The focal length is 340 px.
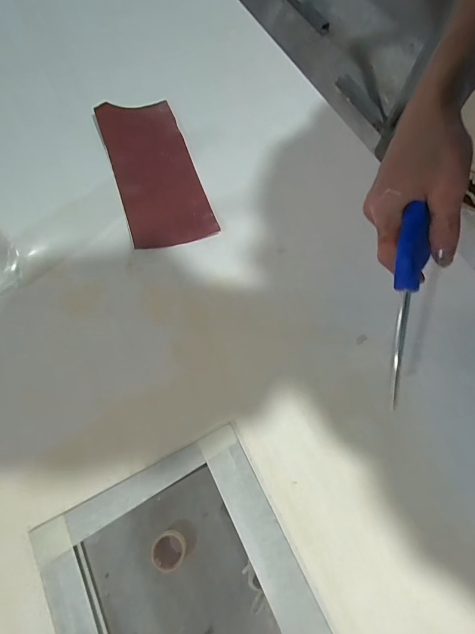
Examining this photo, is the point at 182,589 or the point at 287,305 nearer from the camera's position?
the point at 287,305

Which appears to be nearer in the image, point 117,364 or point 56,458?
point 56,458

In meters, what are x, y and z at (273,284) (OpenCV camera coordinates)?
(0.040, -0.036, 0.370)

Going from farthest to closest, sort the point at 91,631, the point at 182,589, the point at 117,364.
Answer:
the point at 182,589 → the point at 117,364 → the point at 91,631

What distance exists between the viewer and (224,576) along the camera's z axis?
3.393ft

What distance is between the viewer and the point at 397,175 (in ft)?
0.862

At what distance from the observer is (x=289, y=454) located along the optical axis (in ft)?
1.004

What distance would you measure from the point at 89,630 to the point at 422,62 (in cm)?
209.0

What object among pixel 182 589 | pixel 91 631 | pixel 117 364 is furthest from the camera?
pixel 182 589

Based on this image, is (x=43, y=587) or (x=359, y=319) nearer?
(x=43, y=587)

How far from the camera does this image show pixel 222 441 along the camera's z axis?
0.306 m

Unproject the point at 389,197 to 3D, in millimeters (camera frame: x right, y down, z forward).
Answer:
(121, -95, 269)

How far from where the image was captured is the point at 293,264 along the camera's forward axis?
38.3 cm

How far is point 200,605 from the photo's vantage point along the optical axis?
98.7 cm

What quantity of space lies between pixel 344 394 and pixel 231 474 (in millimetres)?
131

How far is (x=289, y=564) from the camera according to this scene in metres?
0.273

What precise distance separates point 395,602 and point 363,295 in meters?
0.266

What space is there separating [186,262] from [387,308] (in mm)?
224

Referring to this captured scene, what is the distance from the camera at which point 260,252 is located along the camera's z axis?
389mm

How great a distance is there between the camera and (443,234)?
265 millimetres

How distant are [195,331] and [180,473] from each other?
0.136 meters

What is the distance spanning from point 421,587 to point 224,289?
310 millimetres

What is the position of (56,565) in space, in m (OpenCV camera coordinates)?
(-0.145, 0.200, 0.271)
